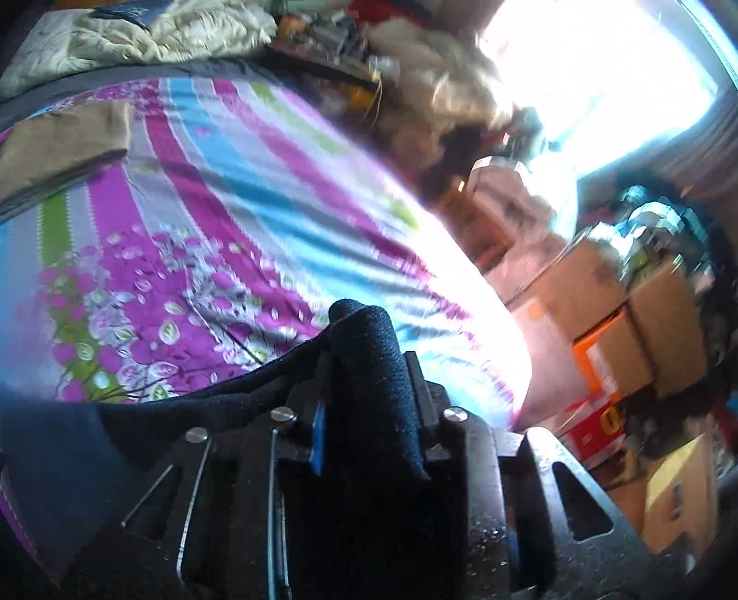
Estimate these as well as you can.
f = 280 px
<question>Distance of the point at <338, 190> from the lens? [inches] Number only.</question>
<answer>21.5</answer>
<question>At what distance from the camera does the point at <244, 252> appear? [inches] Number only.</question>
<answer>12.9</answer>
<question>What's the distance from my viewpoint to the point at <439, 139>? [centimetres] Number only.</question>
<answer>127.0</answer>
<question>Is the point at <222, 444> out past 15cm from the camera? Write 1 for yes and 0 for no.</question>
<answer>0</answer>
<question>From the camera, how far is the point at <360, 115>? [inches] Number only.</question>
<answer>51.5</answer>
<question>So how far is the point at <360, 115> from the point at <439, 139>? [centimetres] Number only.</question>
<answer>44.2</answer>
